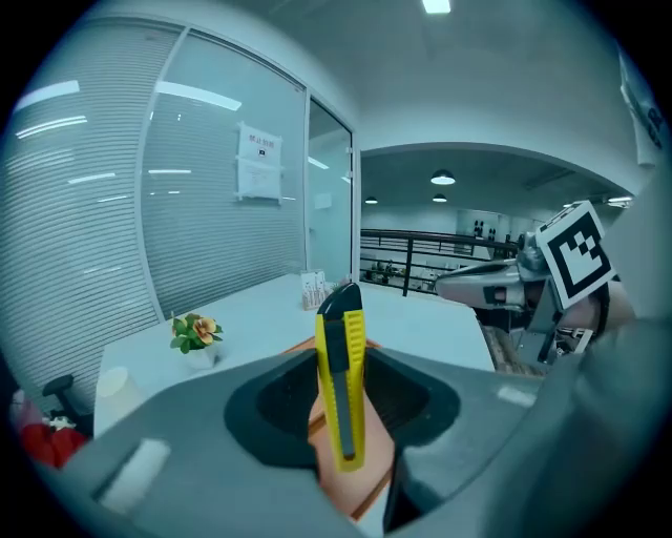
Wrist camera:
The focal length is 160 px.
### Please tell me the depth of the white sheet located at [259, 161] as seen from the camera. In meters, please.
0.81

